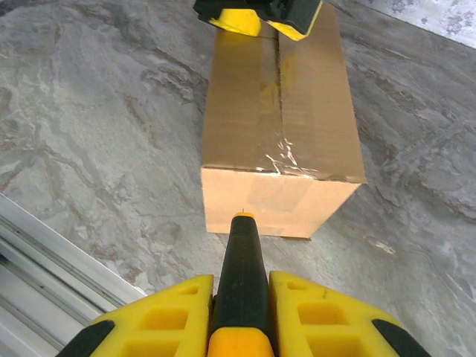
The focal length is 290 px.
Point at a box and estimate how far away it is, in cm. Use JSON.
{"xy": [281, 155], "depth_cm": 22.8}
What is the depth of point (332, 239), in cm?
37.4
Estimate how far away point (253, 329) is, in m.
0.06
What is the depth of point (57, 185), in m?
0.38
